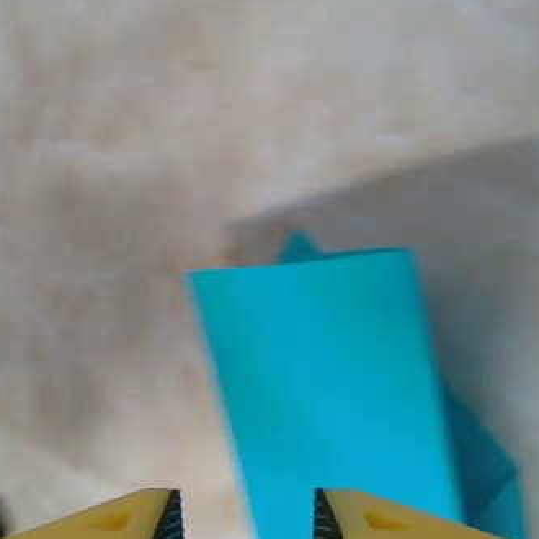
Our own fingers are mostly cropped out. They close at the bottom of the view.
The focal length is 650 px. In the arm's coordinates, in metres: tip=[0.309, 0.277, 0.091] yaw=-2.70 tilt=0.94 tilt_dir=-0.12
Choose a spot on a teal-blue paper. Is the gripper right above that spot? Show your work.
Teal-blue paper: pixel (319, 335)
Where the gripper would land: (517, 429)
Offset right in the image ≈ -0.034 m
Offset up in the image ≈ 0.021 m
Image right, in the arm's axes = (cos(yaw), sin(yaw)) = (cos(-2.70), sin(-2.70)) = (-0.904, -0.427)
Image up, in the arm's axes = (-sin(yaw), cos(yaw)) = (0.427, -0.904)
Move = offset right · image right + offset up · image up = -0.034 · (-0.904, -0.427) + 0.021 · (0.427, -0.904) = (0.040, -0.004) m
New position = tip + move = (0.309, 0.277) + (0.040, -0.004) = (0.349, 0.273) m
Length of the move = √(0.040² + (-0.004)²) = 0.040 m
Lined up (within 0.02 m)? 0.040 ≥ 0.02, so no
